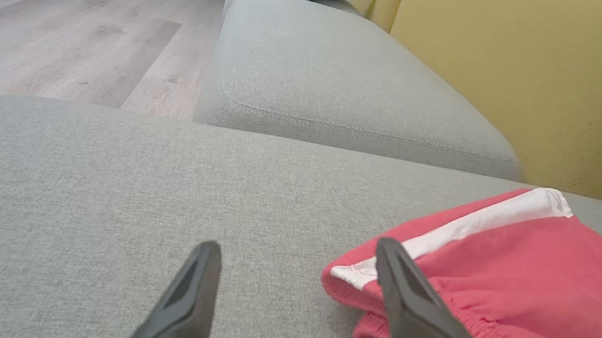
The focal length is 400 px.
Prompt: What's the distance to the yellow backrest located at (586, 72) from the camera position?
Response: Approx. 66.7 cm.

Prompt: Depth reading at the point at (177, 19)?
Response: Approx. 234.9 cm.

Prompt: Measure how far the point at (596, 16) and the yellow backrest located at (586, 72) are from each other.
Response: Approx. 9.9 cm.

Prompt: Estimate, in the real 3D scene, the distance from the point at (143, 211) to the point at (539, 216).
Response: Approx. 32.3 cm.

